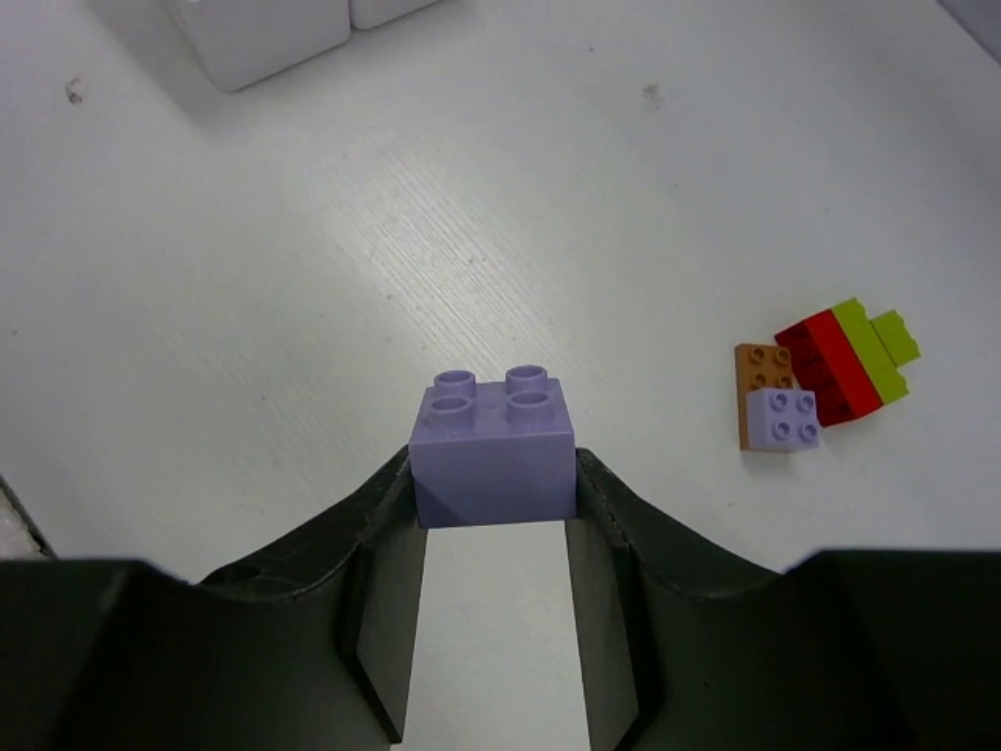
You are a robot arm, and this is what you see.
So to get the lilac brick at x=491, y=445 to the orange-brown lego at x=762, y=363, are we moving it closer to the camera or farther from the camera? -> farther
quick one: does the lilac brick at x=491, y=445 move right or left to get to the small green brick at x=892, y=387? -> right
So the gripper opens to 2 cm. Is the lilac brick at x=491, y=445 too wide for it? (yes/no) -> Yes.
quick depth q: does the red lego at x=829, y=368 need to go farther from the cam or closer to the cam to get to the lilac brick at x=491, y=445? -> closer
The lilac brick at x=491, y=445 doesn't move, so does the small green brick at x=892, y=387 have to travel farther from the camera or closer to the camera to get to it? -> closer
